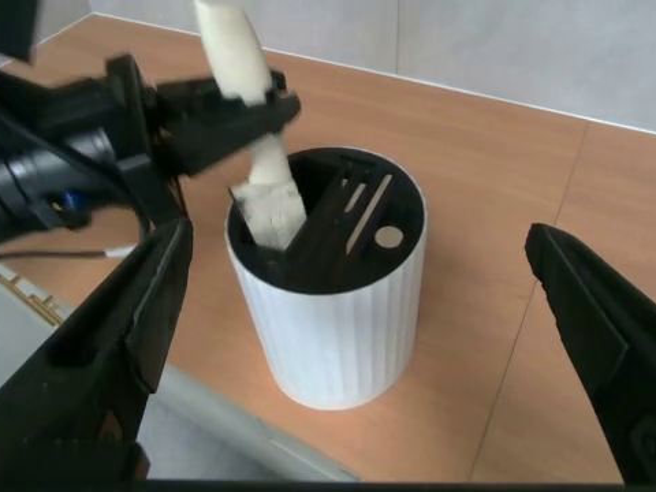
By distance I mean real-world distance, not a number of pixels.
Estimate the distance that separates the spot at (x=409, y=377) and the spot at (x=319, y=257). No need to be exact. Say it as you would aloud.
two hundred two millimetres
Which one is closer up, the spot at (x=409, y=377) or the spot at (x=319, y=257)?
the spot at (x=319, y=257)
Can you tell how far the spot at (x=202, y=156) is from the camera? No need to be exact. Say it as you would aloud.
two hundred eighty-five millimetres
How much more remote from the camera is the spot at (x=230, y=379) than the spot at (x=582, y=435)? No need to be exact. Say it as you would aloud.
sixty-nine millimetres
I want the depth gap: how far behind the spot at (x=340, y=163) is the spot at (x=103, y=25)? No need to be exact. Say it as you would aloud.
six hundred fifty-seven millimetres
